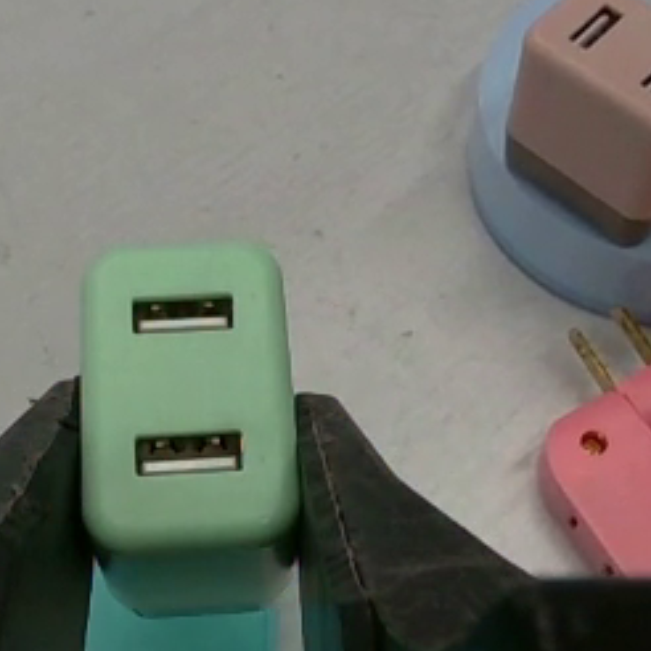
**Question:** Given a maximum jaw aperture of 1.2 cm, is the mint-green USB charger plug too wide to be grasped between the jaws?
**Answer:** yes

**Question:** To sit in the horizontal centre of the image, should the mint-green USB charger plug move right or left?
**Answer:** right

